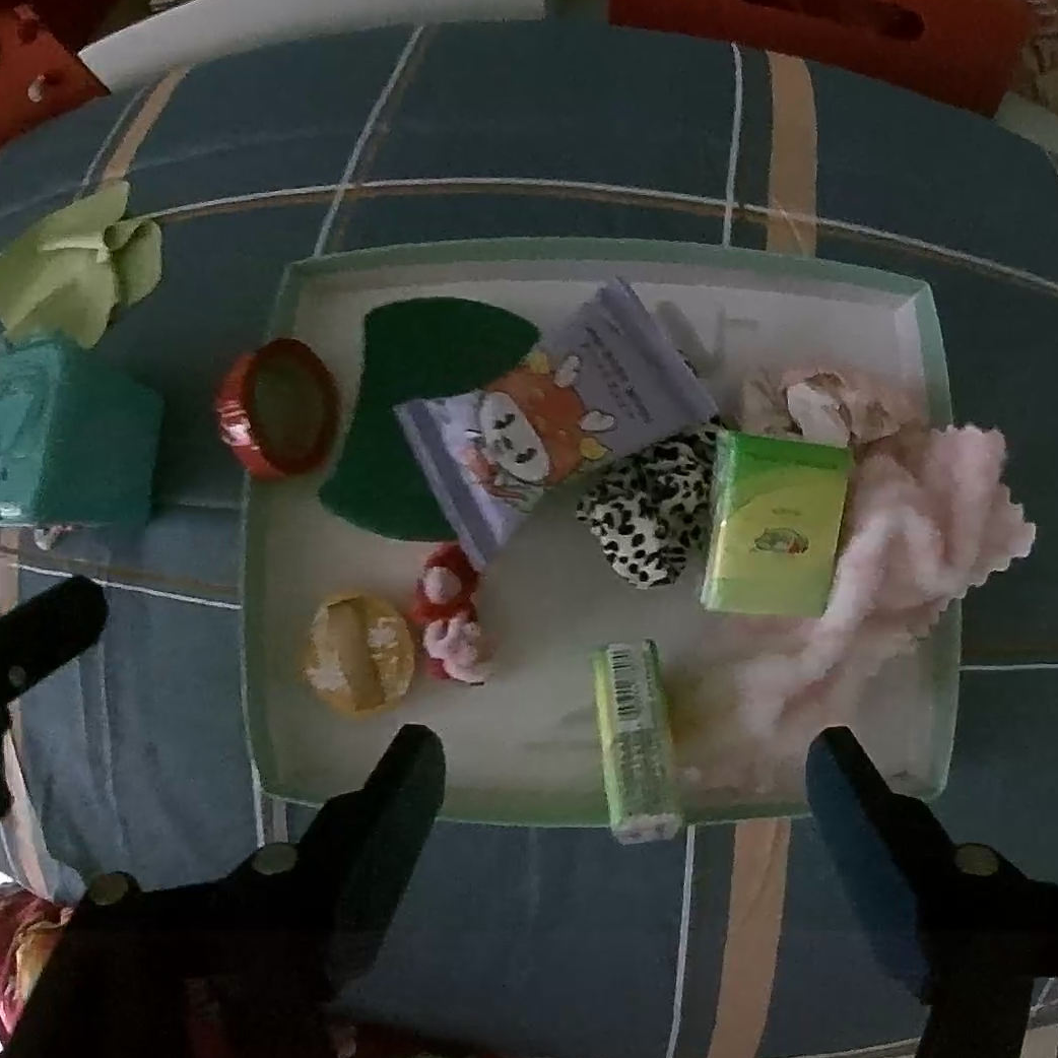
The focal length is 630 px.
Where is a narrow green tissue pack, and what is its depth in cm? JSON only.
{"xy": [637, 741], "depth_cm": 19.7}
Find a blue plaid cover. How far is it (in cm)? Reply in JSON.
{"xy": [558, 157], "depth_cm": 26.9}
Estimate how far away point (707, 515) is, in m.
0.228
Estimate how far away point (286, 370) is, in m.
0.221
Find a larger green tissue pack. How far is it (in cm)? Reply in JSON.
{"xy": [777, 523], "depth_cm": 21.3}
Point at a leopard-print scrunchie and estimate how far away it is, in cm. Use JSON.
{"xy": [650, 518], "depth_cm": 21.6}
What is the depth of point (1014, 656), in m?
0.261
